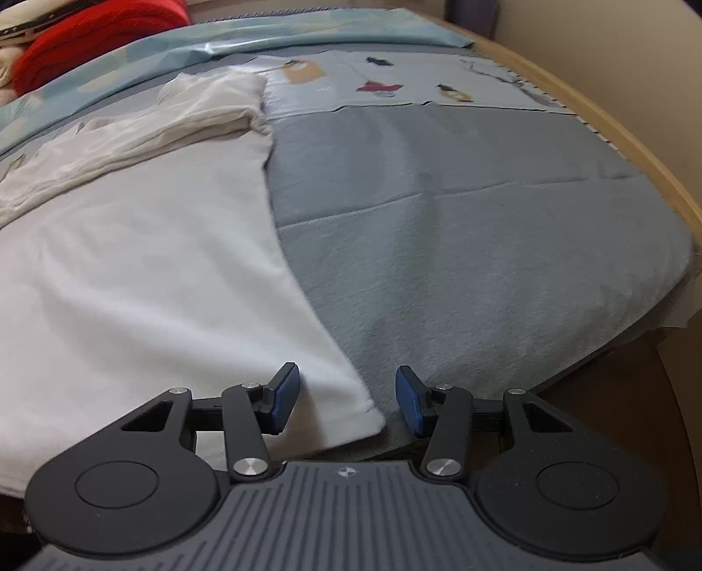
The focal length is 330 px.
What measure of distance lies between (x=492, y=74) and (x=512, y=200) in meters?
0.516

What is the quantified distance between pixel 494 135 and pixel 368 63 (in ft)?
1.044

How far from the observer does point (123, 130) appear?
1.105 feet

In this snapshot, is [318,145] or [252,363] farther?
[318,145]

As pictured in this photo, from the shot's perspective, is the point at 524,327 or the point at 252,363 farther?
the point at 524,327

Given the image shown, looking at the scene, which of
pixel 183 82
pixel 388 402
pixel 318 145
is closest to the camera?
pixel 388 402

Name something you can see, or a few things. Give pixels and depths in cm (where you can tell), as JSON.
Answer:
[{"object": "light blue blanket", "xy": [263, 31], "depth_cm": 63.5}, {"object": "red cloth", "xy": [88, 34]}]

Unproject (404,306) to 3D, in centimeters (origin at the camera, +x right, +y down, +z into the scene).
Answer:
(3.7, 0.7, 21.2)

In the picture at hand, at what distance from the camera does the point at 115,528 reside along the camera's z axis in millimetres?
33

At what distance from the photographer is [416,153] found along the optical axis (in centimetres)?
32.2

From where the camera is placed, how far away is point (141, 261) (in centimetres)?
22.4

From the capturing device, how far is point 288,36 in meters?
0.594

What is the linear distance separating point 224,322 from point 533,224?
27.8 centimetres

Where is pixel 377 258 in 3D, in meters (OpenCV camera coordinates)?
(0.021, -0.027, 0.234)

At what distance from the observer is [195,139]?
0.319 meters

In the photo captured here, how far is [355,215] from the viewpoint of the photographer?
0.853 feet

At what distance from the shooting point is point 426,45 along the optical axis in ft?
2.168

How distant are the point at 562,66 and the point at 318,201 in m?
1.161
